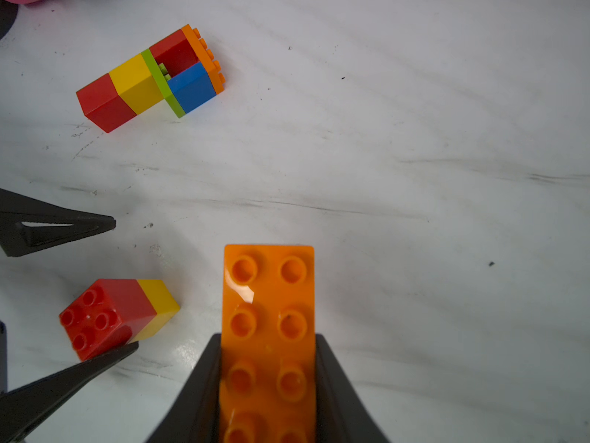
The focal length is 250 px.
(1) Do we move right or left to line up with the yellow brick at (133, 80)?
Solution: left
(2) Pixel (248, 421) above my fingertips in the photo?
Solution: no
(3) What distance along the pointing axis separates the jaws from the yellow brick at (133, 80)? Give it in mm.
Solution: 209
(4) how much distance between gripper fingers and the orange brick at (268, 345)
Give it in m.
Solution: 0.021
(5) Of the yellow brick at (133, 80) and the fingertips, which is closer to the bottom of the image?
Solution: the fingertips
